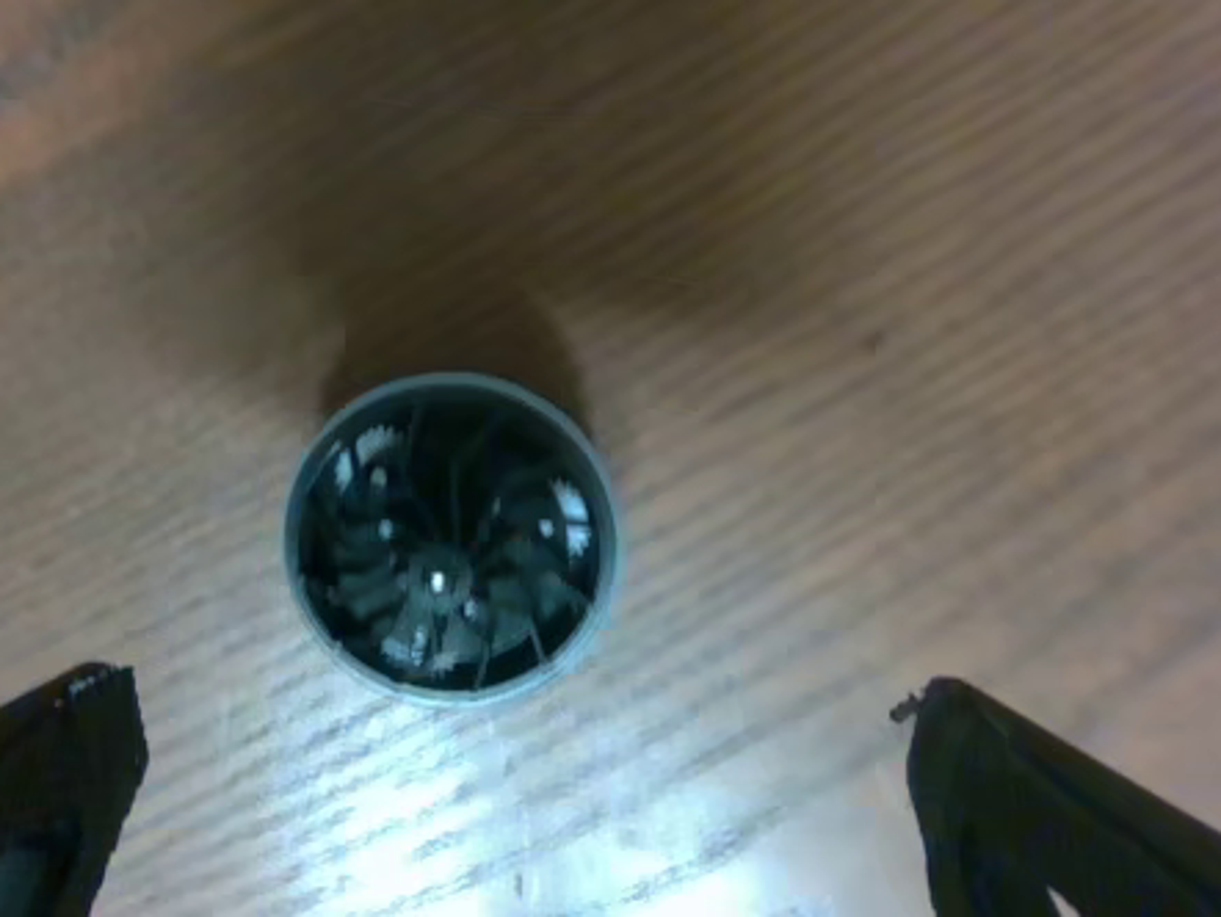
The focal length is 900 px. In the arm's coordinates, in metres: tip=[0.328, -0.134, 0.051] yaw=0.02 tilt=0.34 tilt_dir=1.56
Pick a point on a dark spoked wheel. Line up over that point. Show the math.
Dark spoked wheel: at (451, 534)
Where the gripper would land: (511, 627)
Offset right in the picture ≈ -0.009 m
Offset up in the picture ≈ 0.013 m
Picture right, in the arm's axes = (cos(yaw), sin(yaw)) = (cos(0.02), sin(0.02)) = (1.000, 0.020)
Picture up, in the arm's axes = (-sin(yaw), cos(yaw)) = (-0.020, 1.000)
Move = offset right * picture right + offset up * picture up = -0.009 * (1.000, 0.020) + 0.013 * (-0.020, 1.000) = (-0.009, 0.013) m
Target = tip + move = (0.328, -0.134) + (-0.009, 0.013) = (0.319, -0.121) m
Distance to move = sqrt((-0.009)^2 + 0.013^2) = 0.016 m
Lined up already (within 0.02 m)? 0.016 < 0.02, so yes
